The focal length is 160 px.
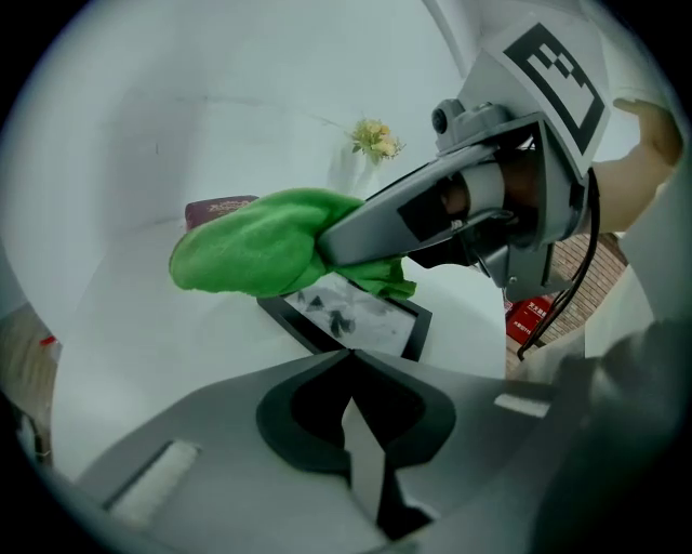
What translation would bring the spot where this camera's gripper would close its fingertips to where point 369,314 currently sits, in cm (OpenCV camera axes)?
(1.5, -1.2, 5.4)

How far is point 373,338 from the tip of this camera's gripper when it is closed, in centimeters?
3.4

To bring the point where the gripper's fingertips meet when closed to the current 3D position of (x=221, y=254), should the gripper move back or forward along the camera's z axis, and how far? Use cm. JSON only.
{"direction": "back", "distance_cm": 3.0}

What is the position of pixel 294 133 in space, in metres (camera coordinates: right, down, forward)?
(-0.151, -0.404, 0.372)

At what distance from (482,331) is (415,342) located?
0.412ft

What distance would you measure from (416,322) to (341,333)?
0.081 meters

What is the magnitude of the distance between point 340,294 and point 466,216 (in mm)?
139

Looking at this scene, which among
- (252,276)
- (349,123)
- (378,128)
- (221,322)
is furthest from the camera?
(349,123)

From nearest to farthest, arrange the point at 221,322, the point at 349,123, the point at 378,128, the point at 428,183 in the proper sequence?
1. the point at 428,183
2. the point at 221,322
3. the point at 378,128
4. the point at 349,123

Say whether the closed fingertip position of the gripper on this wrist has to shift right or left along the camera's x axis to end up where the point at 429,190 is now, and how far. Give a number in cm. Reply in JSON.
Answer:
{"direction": "right", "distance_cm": 3.5}

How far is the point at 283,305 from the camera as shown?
0.480 feet

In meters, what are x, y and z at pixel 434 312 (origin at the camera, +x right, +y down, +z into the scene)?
(0.113, 0.050, 0.195)

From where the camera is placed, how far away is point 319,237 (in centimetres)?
11.3

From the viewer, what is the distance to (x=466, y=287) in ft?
0.888

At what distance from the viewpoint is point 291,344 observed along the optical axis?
0.127 meters

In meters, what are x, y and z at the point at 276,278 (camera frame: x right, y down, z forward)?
(-0.046, 0.003, 0.101)

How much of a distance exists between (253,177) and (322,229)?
0.413 metres

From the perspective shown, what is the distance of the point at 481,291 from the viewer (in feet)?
0.883

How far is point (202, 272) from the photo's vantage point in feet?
0.251

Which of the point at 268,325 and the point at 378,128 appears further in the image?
the point at 378,128

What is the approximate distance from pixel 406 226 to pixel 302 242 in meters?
0.067

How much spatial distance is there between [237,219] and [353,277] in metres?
0.088

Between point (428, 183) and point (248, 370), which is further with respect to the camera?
point (248, 370)

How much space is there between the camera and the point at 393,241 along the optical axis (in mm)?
97

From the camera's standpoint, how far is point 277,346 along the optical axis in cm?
12.1

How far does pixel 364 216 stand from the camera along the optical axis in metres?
0.095

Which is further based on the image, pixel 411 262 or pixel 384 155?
pixel 384 155
